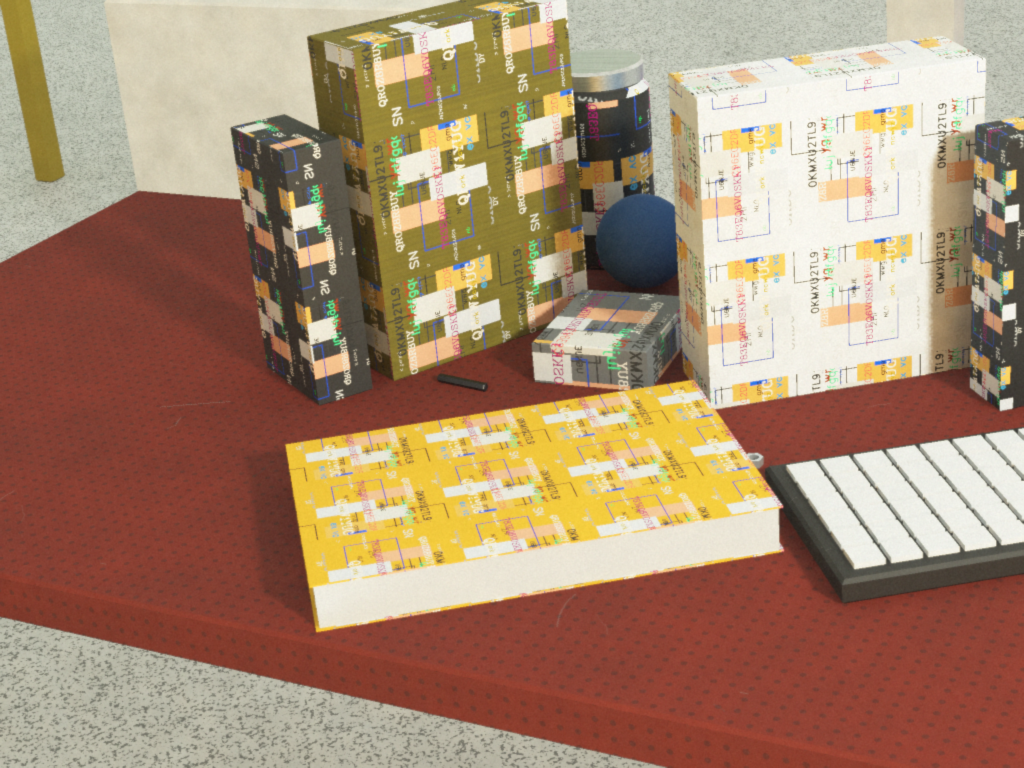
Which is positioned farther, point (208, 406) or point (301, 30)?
point (301, 30)

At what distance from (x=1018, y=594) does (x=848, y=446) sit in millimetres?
180

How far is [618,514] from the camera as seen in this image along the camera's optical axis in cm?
93.5

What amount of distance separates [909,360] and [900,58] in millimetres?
185

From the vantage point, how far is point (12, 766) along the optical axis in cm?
198.5

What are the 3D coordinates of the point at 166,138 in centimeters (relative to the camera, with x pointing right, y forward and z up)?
(-55.1, 288.6, 39.1)

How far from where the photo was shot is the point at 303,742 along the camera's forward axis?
197.9 centimetres

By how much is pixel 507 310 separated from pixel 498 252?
4.2 centimetres

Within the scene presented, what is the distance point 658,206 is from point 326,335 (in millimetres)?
266

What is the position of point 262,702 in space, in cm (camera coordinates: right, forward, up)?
(-28.3, 205.7, -36.2)

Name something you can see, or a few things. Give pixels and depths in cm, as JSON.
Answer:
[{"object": "box", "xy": [825, 217], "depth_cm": 106.3}]

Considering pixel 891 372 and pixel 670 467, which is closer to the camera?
pixel 670 467

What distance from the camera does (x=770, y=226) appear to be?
1.058 meters

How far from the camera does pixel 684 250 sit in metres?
1.101

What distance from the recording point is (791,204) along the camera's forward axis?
1055 mm

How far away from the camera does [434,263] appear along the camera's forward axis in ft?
3.835

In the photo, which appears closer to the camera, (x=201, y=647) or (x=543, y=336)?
(x=201, y=647)

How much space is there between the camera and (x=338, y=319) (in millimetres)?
1141
